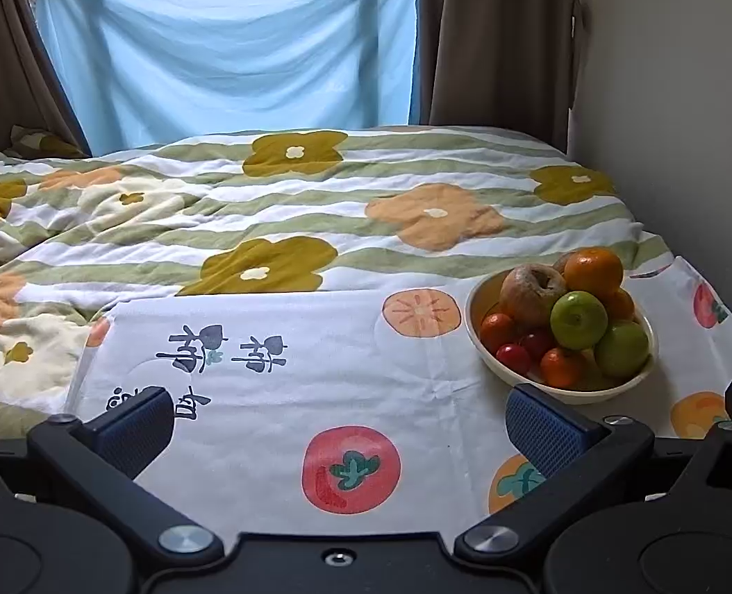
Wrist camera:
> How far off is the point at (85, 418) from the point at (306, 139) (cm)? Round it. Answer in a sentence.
Going straight from the point at (306, 139) to the point at (85, 418) covers 111 cm.
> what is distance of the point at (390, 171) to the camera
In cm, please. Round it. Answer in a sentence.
The camera is separated from the point at (390, 171) by 124 cm.
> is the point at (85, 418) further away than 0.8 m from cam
No
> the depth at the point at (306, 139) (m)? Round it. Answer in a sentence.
From the viewpoint of this photo, the point at (306, 139) is 1.37 m away.
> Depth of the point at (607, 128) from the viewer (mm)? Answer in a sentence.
From the viewpoint of this photo, the point at (607, 128) is 1364 mm away.
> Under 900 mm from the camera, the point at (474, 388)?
Yes
